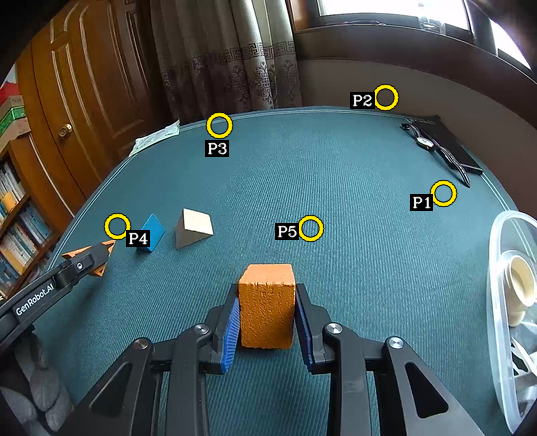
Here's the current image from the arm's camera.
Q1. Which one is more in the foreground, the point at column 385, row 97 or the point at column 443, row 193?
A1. The point at column 443, row 193.

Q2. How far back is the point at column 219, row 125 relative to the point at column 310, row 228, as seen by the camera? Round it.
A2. 22 centimeters.

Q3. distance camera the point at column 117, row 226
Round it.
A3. 22 centimeters.

